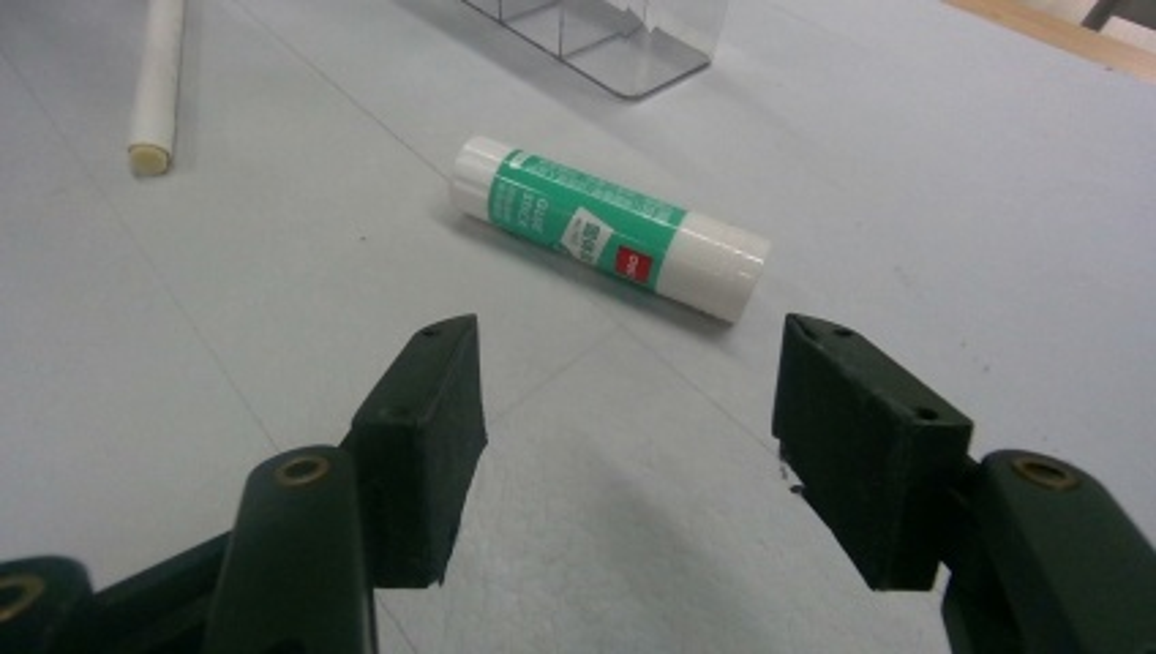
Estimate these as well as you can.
Suppose the white stick near (154, 110) is to be moved into the glue stick near (647, 241)'s column of the photo. Is the needed shift toward the left?
no

If I poke the left side of the white stick near (154, 110), as seen in the image, does it move closer to the glue stick near (647, 241)?
yes

Does a band rising from the image's bottom edge touch the white stick near (154, 110) before it touches the glue stick near (647, 241)?
no

